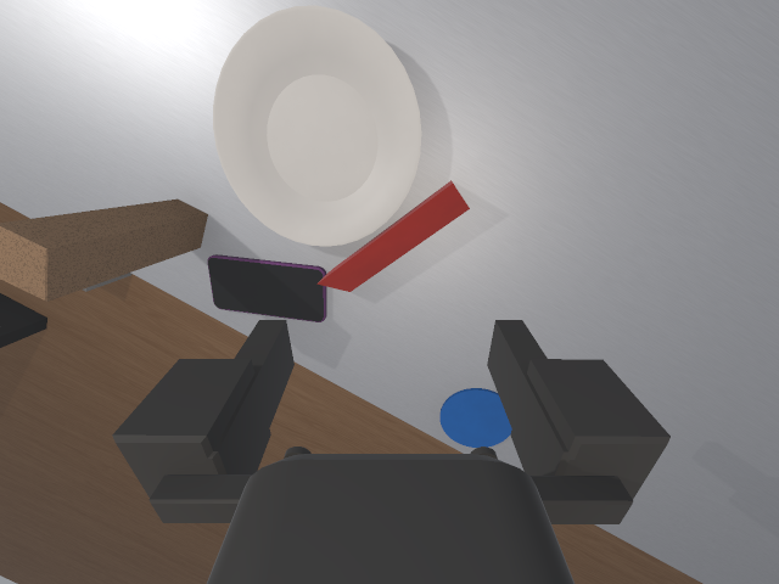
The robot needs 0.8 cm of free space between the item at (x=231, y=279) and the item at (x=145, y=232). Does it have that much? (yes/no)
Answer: yes
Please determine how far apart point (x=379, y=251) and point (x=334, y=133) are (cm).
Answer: 11.9 cm
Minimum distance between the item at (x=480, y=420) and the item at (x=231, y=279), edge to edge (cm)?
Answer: 18.2 cm
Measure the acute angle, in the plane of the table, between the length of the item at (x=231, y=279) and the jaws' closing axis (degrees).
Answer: 4°
